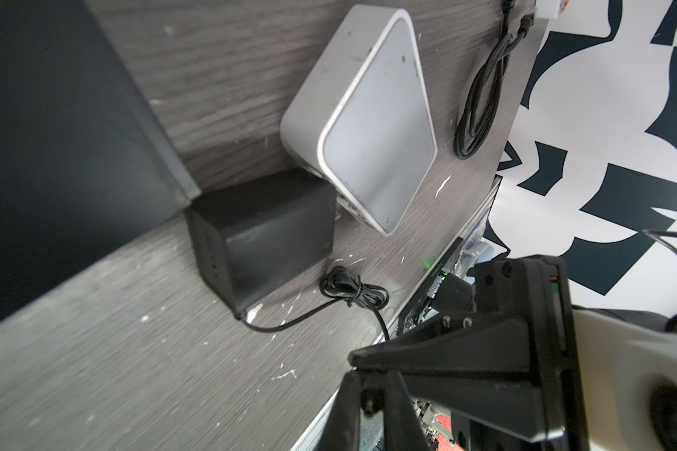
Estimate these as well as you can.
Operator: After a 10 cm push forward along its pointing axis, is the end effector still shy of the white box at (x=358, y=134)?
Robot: no
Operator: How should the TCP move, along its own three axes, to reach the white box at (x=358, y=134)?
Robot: left: 0.3 cm, up: 7.1 cm, forward: 5.9 cm
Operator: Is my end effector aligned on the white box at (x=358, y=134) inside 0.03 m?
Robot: no
